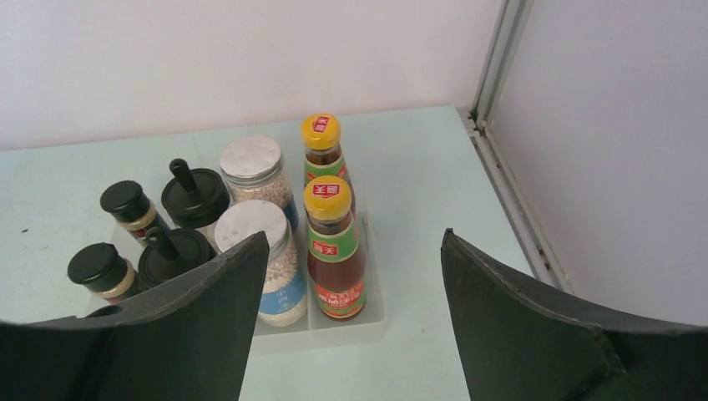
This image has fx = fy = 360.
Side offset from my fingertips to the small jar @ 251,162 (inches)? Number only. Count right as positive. -3.6
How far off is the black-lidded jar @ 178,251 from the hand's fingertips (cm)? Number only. 22.6
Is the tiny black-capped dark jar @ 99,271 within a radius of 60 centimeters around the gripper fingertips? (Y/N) Y
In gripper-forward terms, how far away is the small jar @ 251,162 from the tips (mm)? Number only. 150
